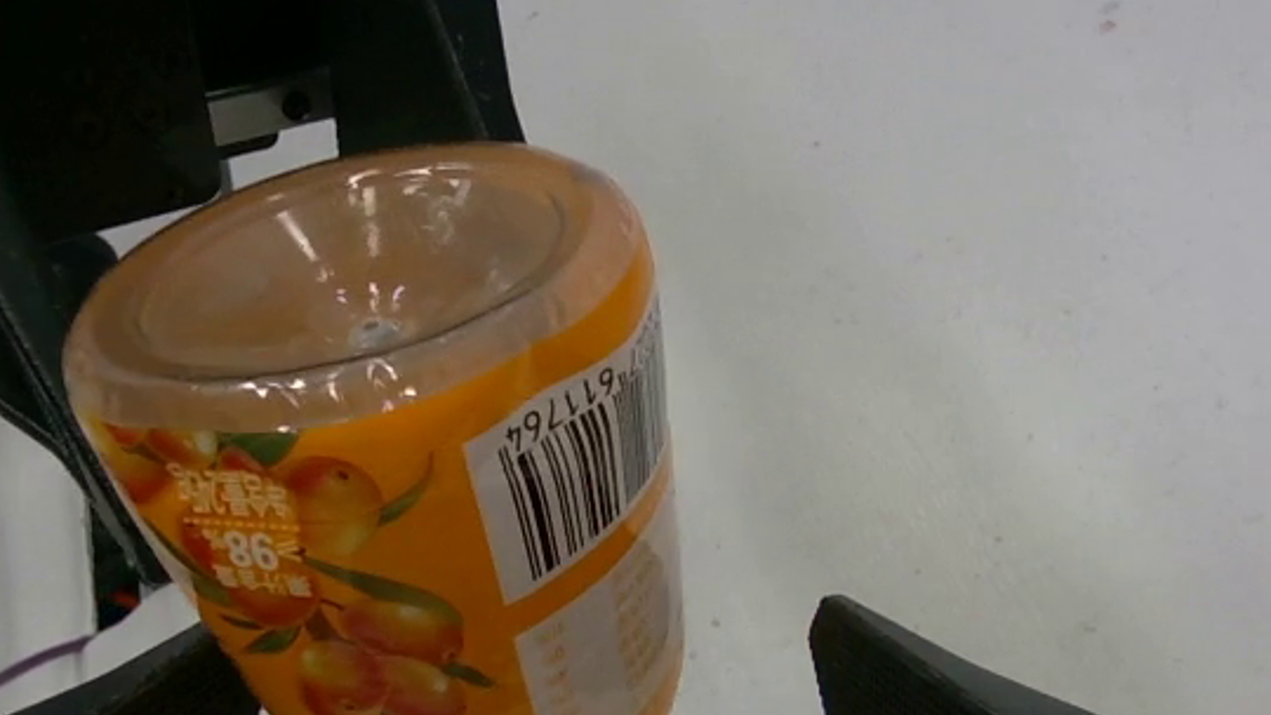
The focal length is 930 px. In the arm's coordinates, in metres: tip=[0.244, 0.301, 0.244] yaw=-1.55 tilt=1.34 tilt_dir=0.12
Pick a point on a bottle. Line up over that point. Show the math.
Bottle: at (403, 518)
Where the gripper would land: (542, 596)
Error right in the picture ≈ 0.018 m (as if seen from straight overhead; perspective puts the point's pixel left of the landing spot)
Error up in the picture ≈ -0.016 m (as if seen from straight overhead; perspective puts the point's pixel above the landing spot)
Picture right, in the arm's axes = (cos(yaw), sin(yaw)) = (cos(-1.55), sin(-1.55)) = (0.021, -1.000)
Picture up, in the arm's axes = (-sin(yaw), cos(yaw)) = (1.000, 0.021)
Move = error right · picture right + error up · picture up = 0.018 · (0.021, -1.000) + (-0.016) · (1.000, 0.021) = (-0.016, -0.018) m
New position = tip + move = (0.244, 0.301) + (-0.016, -0.018) = (0.228, 0.283) m
Length of the move = √((-0.016)² + (-0.018)²) = 0.024 m
Lined up before the move (within 0.02 m)? 0.024 ≥ 0.02, so no
